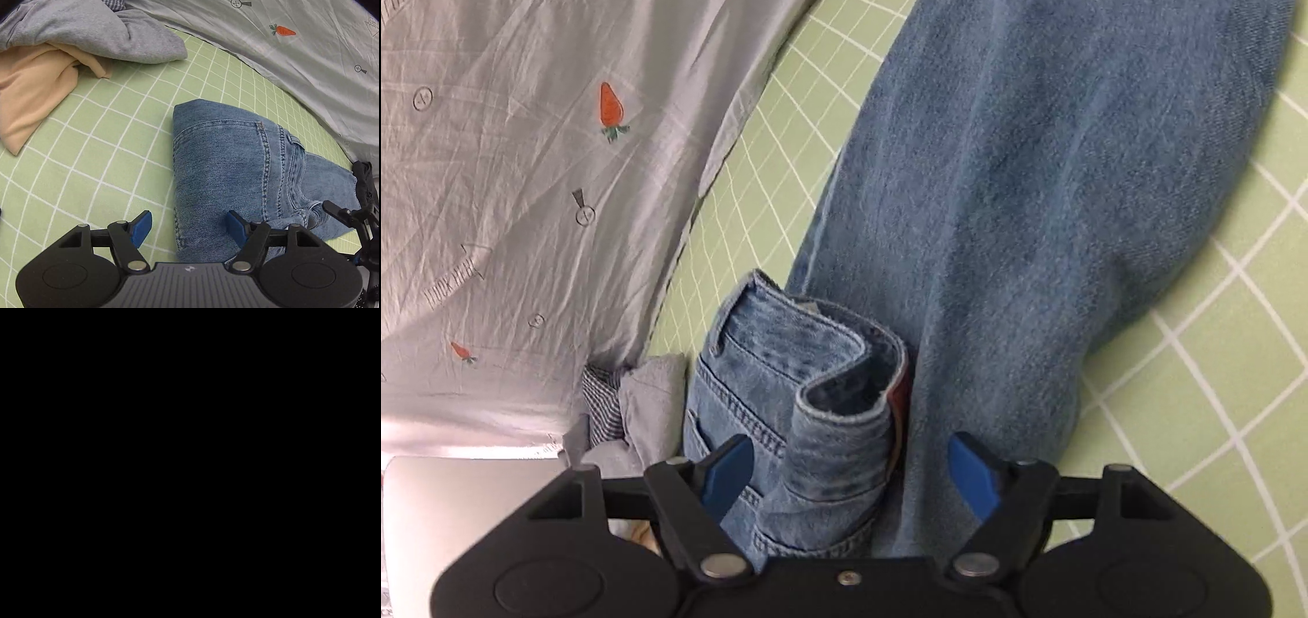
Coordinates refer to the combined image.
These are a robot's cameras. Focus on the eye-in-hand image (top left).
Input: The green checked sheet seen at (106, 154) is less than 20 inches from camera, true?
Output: yes
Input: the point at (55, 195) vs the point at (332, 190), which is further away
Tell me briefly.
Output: The point at (332, 190) is deeper.
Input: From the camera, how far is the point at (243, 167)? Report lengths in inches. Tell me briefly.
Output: Estimated at 7.0 inches.
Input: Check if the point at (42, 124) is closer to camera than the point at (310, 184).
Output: yes
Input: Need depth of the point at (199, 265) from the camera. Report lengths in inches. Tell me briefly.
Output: About 2.4 inches from the camera.
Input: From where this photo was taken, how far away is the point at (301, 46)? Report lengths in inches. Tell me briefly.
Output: The depth is 12.5 inches.
